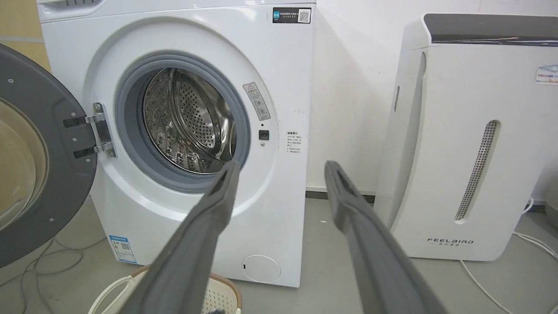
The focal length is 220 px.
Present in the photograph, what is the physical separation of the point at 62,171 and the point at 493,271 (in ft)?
4.075

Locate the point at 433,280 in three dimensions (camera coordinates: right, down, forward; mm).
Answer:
(483, 387, 649)

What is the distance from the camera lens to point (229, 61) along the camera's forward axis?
424 mm

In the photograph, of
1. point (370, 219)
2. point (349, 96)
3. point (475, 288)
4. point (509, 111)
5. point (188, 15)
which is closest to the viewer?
point (370, 219)

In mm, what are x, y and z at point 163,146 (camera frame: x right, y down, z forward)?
(-355, -30, 658)

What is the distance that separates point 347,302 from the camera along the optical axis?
0.600 metres

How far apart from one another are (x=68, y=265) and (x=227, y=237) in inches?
24.83

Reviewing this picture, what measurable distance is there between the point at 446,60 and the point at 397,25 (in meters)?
0.358

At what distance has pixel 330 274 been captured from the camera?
0.688m

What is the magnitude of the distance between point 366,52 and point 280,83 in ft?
1.881

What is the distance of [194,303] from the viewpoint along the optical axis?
6.0 cm

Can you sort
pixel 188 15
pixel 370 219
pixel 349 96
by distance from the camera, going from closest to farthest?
pixel 370 219
pixel 188 15
pixel 349 96

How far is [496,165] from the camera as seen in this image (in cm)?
55.0

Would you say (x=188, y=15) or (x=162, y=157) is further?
(x=162, y=157)

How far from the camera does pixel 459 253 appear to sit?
685mm

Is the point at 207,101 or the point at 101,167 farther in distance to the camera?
the point at 207,101

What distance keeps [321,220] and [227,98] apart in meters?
0.697

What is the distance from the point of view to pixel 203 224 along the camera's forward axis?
7.6 centimetres

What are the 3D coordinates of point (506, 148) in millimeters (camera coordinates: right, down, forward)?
(591, -21, 532)

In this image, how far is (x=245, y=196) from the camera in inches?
21.03

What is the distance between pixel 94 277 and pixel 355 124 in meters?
1.085

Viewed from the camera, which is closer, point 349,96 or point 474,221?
point 474,221

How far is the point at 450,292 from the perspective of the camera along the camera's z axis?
2.006 feet
